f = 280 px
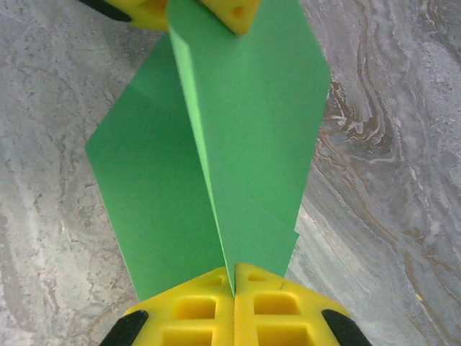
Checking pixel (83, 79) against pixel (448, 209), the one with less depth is pixel (83, 79).
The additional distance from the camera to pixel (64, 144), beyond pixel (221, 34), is two centimetres.
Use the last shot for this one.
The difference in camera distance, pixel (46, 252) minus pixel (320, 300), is three centimetres.
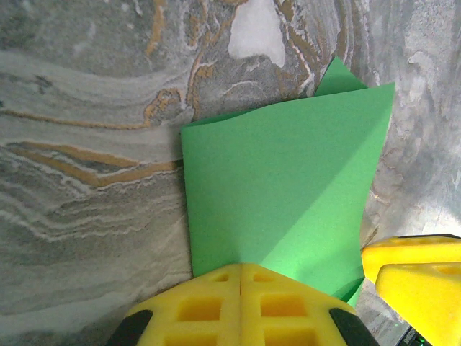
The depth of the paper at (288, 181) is nine centimetres.
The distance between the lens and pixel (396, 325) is thirty-one centimetres.
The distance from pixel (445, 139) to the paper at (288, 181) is twenty-two centimetres.
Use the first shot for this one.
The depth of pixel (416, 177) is sixteen centimetres.
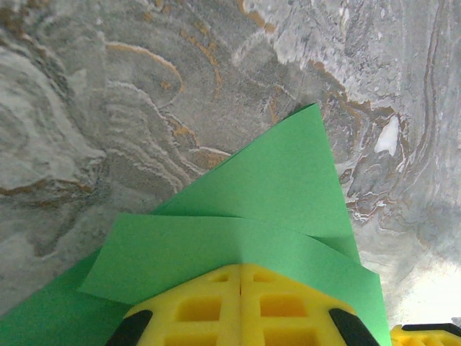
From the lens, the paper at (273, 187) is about nine centimetres away.
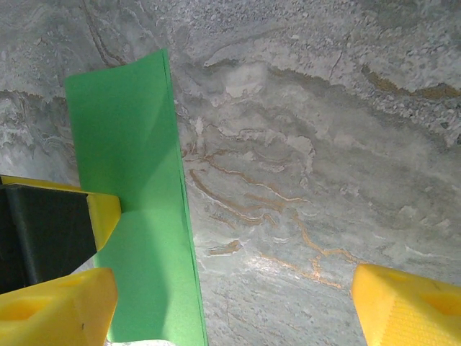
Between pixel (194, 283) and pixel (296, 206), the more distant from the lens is pixel (194, 283).
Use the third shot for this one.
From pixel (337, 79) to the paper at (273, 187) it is four centimetres.
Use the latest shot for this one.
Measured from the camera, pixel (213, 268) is seventeen centimetres away.
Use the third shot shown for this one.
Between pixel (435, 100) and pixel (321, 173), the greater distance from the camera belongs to pixel (435, 100).
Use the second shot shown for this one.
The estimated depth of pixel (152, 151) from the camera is six centimetres.
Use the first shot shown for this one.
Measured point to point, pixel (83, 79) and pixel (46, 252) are eight centimetres apart.
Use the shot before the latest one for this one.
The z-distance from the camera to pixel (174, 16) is six centimetres.
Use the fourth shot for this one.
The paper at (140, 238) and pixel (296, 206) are twelve centimetres apart.
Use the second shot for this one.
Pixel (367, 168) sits thirteen centimetres from the camera.
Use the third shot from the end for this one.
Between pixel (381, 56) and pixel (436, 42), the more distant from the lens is pixel (436, 42).
